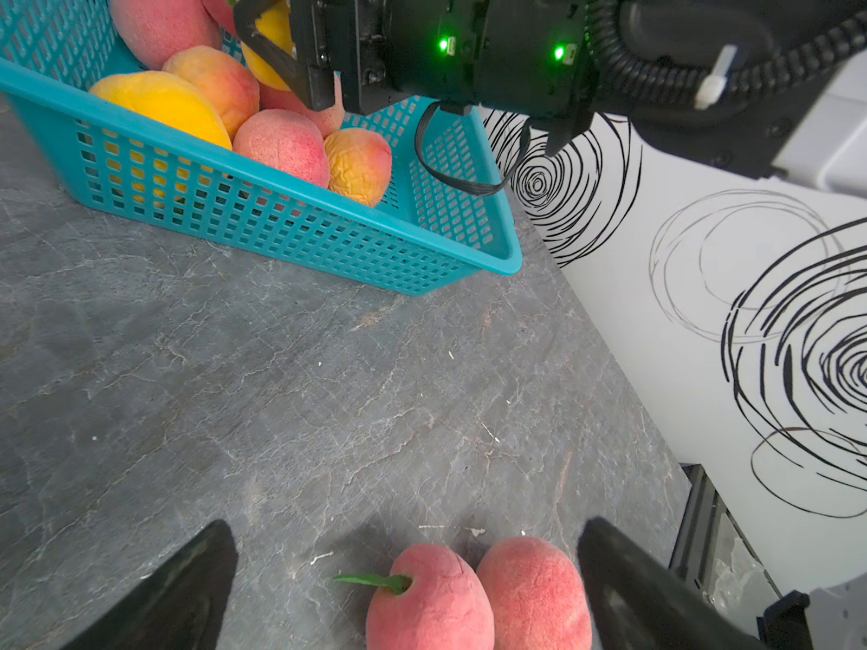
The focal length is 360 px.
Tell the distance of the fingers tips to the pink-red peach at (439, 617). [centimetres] 13.1 cm
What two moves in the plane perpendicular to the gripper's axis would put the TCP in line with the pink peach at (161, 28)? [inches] Left by 7.1 in, then up by 6.0 in
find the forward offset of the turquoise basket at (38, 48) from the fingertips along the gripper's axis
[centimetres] 18.2 cm
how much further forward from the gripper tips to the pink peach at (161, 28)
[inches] 10.6 in
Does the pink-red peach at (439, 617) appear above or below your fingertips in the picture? Below
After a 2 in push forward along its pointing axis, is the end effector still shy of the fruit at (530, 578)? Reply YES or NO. YES
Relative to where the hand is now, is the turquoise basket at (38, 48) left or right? Left
